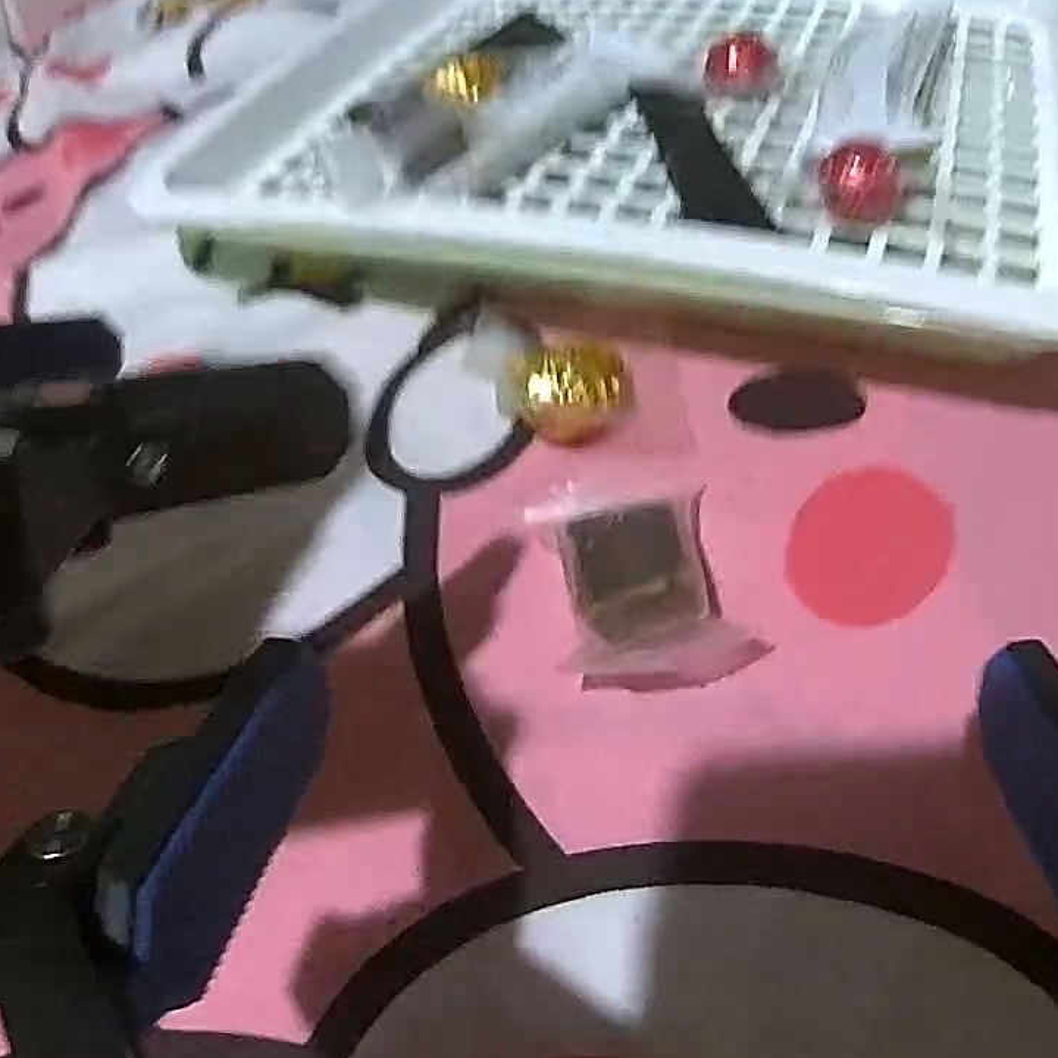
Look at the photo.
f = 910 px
To fit around the gold candy at (567, 391), the fingers should spread 31 mm.
The 3D distance between the gold candy at (567, 391) and the red candy at (861, 185) comes to 98 mm.
